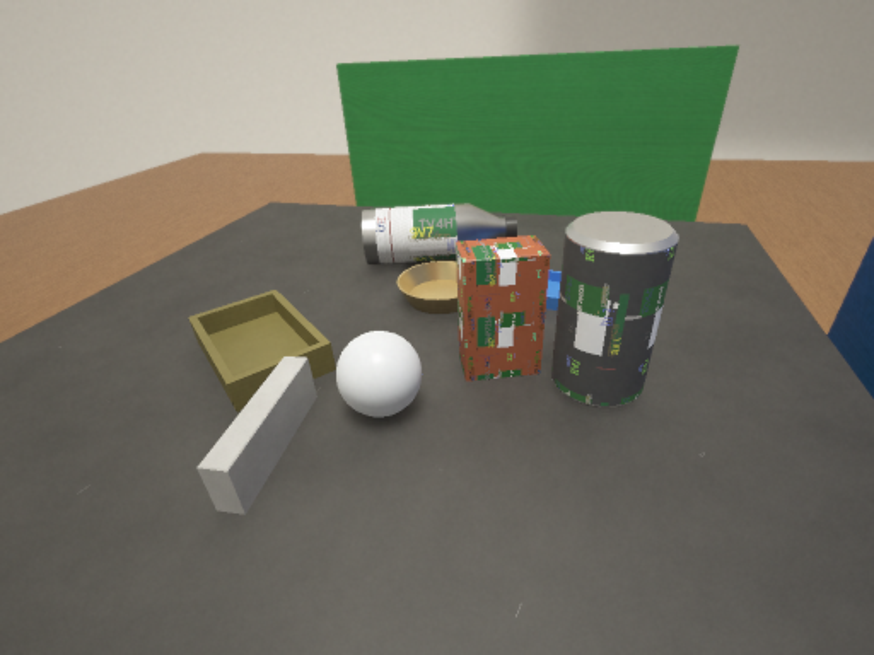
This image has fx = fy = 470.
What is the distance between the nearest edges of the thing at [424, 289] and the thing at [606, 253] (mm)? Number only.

108

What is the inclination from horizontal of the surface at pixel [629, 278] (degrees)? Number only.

90

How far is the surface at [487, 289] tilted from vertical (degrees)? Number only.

0

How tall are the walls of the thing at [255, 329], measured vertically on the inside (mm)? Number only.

20

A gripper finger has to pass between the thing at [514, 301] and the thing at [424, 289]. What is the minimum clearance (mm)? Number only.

61

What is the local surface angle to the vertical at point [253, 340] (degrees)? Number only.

90

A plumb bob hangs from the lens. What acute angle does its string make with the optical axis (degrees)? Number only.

58

